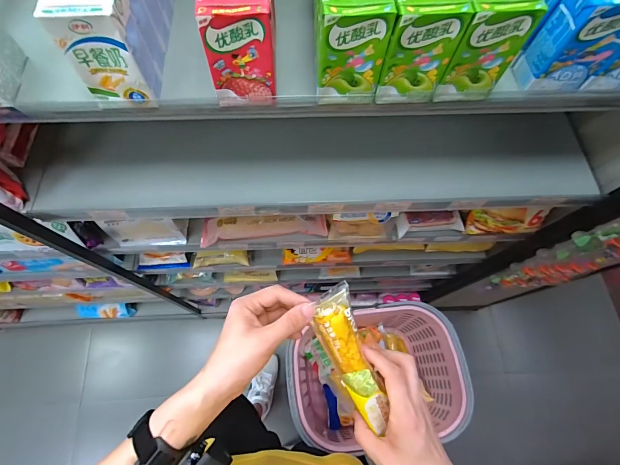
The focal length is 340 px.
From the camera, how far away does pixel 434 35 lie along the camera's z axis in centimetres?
31.4

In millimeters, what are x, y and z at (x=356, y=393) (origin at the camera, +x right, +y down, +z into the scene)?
(55, 193, 406)

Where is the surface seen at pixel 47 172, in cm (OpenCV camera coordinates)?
(-43.3, -9.9, 54.3)

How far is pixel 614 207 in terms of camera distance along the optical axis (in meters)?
0.54

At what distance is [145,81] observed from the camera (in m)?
0.34

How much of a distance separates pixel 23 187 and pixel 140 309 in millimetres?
1176

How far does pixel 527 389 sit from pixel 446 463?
1.63 meters

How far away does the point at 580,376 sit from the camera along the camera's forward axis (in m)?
1.58

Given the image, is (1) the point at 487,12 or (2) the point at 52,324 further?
(2) the point at 52,324

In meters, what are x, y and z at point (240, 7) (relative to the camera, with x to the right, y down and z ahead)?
(-0.060, -0.195, 0.287)

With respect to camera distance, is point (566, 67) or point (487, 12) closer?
point (487, 12)

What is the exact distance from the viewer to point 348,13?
29.1cm

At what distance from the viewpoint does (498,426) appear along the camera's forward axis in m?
1.59

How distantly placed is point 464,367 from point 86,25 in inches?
36.94

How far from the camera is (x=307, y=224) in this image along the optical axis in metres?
0.68

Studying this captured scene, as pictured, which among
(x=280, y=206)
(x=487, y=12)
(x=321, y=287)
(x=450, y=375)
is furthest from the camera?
(x=321, y=287)

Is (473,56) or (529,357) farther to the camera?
(529,357)

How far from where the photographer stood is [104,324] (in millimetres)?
1530

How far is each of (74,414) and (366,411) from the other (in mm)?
1760

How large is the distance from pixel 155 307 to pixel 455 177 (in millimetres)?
1451

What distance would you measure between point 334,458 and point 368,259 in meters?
0.46

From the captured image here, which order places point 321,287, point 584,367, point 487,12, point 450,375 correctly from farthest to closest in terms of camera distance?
point 584,367 → point 321,287 → point 450,375 → point 487,12

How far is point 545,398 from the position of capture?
1610 millimetres
